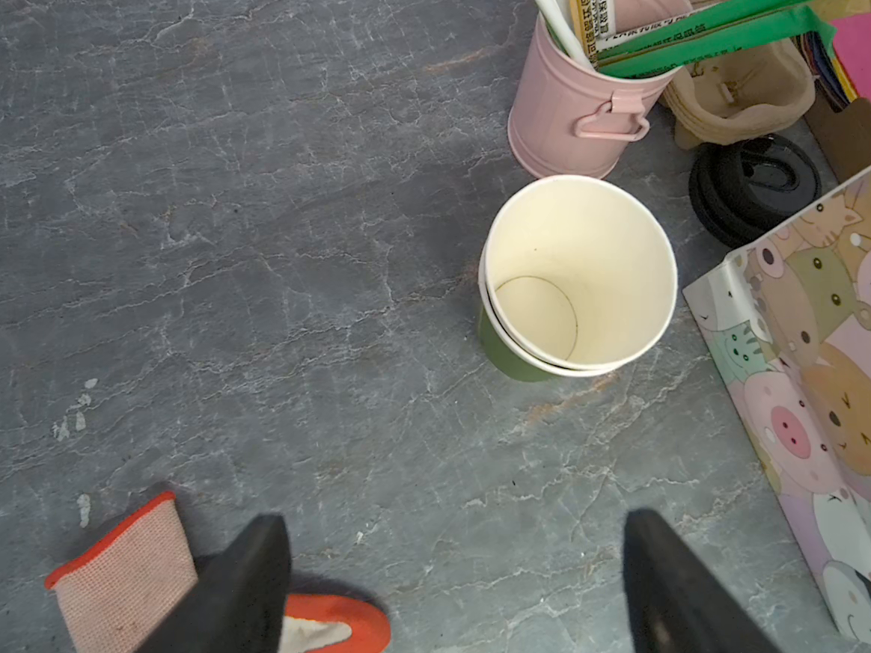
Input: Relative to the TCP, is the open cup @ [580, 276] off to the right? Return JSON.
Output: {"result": true}
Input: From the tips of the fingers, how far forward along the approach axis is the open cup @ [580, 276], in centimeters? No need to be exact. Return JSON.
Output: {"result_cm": 21}
